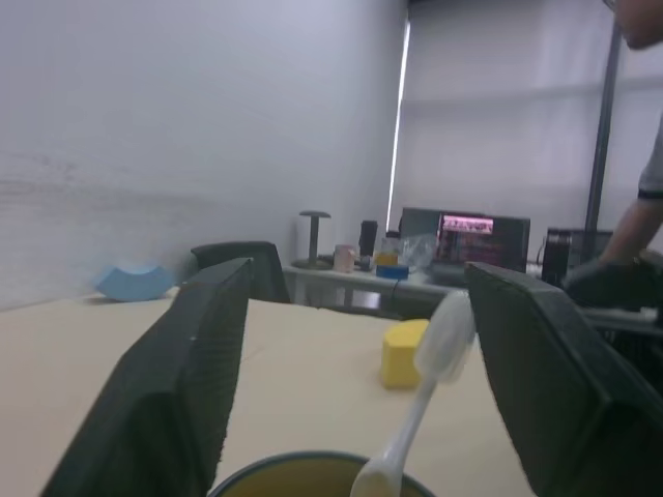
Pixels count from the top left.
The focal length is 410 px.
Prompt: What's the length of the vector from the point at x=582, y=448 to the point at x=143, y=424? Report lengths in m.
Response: Approximately 0.070 meters

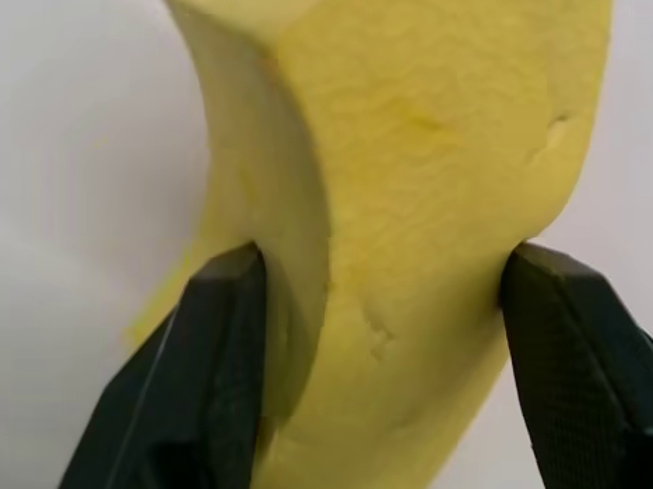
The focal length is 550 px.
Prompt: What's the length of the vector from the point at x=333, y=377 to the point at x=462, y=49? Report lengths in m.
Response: Approximately 0.048 meters

